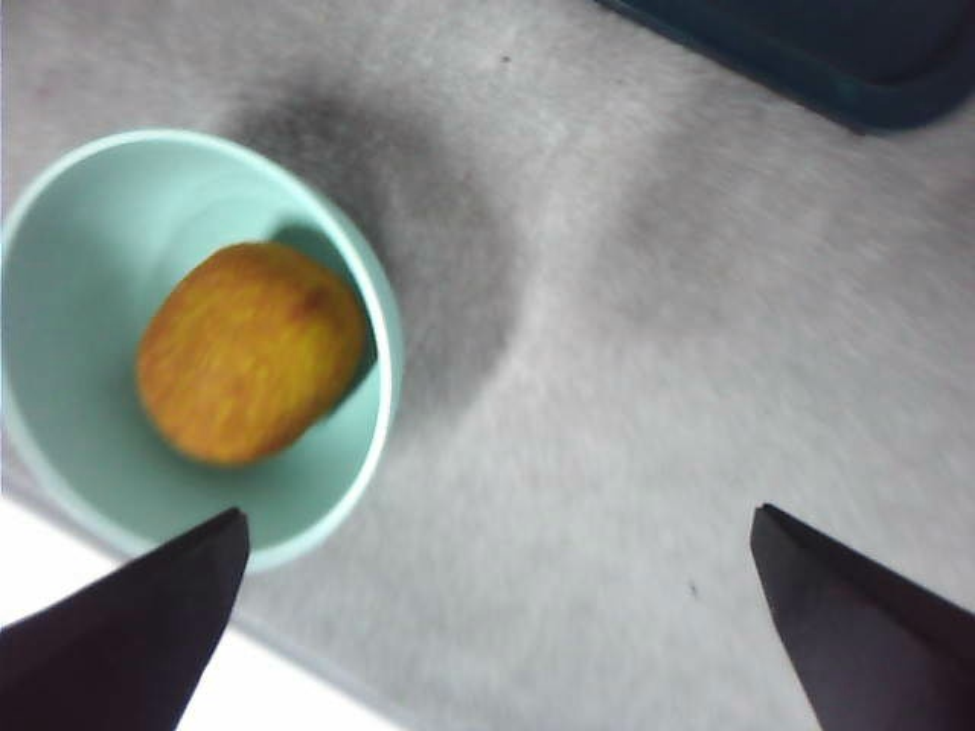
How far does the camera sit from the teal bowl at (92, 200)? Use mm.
roughly 193 mm
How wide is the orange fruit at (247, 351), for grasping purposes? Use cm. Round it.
roughly 7 cm
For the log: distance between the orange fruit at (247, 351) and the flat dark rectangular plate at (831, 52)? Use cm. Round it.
roughly 18 cm
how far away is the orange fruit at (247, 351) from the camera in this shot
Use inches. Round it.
roughly 8 in
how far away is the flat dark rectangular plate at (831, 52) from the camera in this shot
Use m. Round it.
roughly 0.19 m
